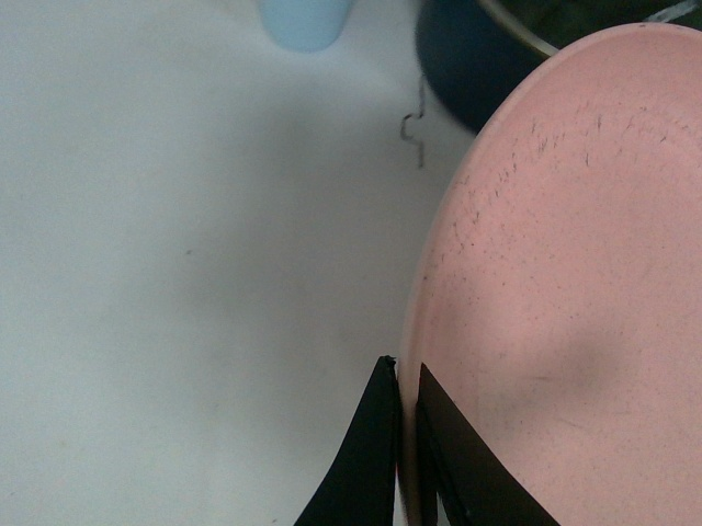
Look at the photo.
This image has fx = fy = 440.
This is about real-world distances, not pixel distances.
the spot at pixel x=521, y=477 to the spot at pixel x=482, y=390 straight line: 3.0 cm.
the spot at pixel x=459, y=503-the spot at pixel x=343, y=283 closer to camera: The spot at pixel x=459, y=503.
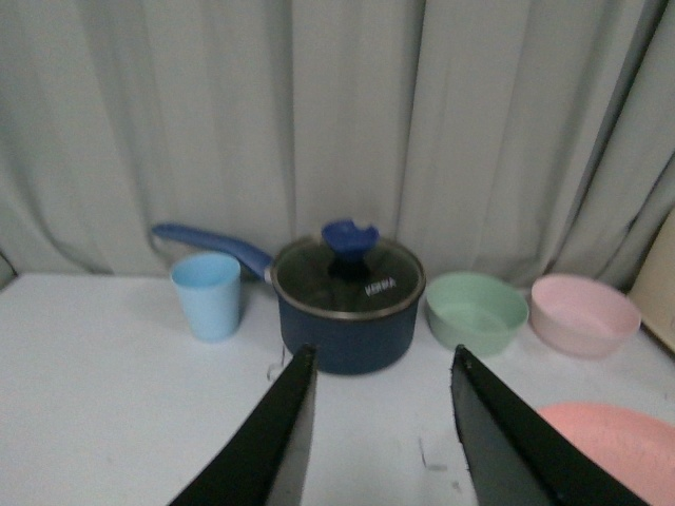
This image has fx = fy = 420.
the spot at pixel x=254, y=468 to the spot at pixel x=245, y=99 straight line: 43.0 cm.
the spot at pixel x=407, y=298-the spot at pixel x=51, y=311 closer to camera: The spot at pixel x=407, y=298.
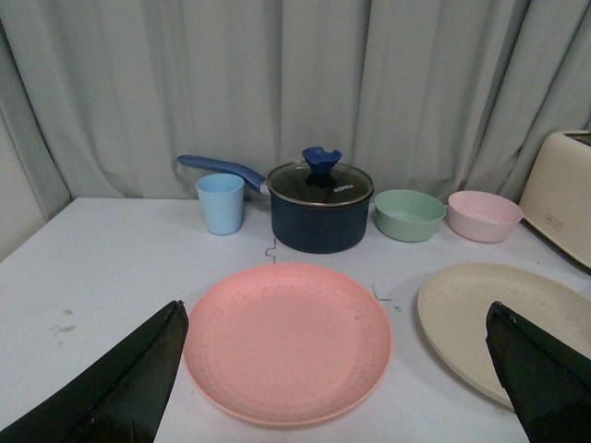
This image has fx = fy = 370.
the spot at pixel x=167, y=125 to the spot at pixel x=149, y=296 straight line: 29.1 cm.
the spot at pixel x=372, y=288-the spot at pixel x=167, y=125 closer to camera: The spot at pixel x=372, y=288.
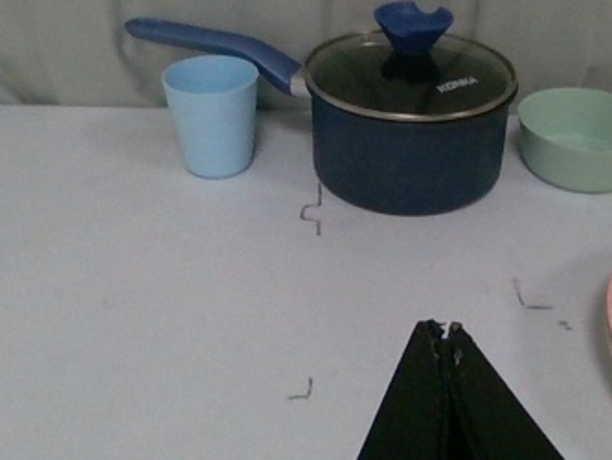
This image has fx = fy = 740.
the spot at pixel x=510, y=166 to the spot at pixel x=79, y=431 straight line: 40.1 cm.
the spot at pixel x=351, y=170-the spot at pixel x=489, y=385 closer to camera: The spot at pixel x=489, y=385.
